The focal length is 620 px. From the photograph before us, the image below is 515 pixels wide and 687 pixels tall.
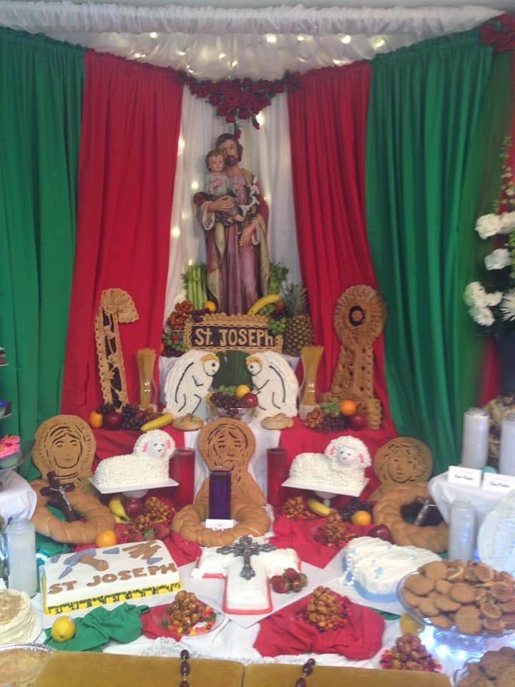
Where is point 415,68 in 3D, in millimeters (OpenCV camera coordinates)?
(913, -1585, 3557)

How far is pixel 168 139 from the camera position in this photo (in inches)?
166

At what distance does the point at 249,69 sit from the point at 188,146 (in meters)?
0.68

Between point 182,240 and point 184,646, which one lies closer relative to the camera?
point 184,646

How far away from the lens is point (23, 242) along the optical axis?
11.4 ft

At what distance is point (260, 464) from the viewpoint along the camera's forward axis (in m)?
3.67

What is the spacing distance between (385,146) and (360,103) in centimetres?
35

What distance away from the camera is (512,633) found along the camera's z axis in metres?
2.09

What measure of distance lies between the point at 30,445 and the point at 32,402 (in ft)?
0.82

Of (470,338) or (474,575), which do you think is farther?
(470,338)

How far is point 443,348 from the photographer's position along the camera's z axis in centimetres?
345

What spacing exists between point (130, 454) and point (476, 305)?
205 centimetres

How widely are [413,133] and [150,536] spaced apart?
2.68 m

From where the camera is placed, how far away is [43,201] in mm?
3545

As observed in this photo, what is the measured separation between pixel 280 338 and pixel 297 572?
5.73 ft

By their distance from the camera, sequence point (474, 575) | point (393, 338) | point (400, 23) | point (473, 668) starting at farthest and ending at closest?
point (393, 338), point (400, 23), point (474, 575), point (473, 668)

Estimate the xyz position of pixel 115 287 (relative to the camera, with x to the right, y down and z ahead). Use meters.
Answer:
(-0.93, -0.37, 4.06)

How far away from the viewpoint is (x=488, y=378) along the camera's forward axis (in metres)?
3.41

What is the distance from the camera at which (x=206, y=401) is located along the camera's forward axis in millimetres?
3828

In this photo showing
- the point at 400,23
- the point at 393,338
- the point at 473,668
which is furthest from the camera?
the point at 393,338

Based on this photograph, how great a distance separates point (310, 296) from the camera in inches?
167

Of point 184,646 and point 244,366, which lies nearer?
point 184,646

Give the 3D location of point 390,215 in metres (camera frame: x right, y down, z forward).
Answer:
(0.80, -0.77, 3.71)
